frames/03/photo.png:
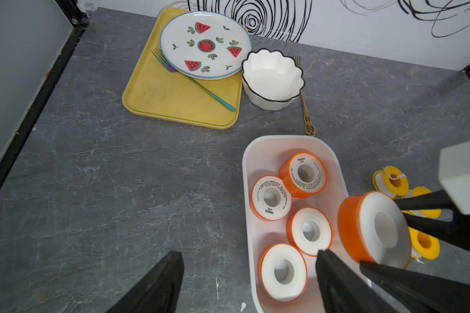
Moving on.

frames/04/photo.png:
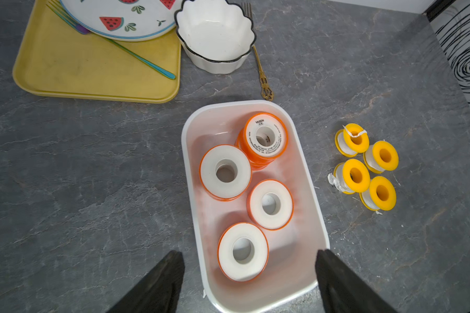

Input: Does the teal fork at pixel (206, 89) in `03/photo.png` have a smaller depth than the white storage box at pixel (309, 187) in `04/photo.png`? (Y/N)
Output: N.
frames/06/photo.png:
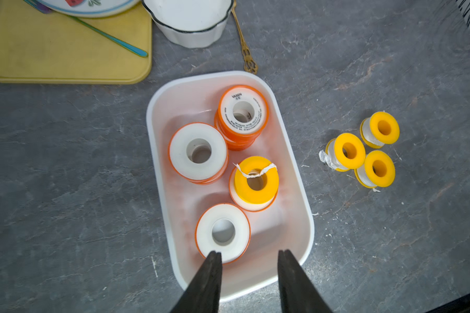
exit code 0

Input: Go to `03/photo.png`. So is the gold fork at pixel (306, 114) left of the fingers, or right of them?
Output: right
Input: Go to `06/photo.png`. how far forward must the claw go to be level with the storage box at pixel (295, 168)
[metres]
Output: 0.13
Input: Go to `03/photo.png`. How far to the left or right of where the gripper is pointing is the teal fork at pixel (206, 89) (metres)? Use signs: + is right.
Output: -0.09
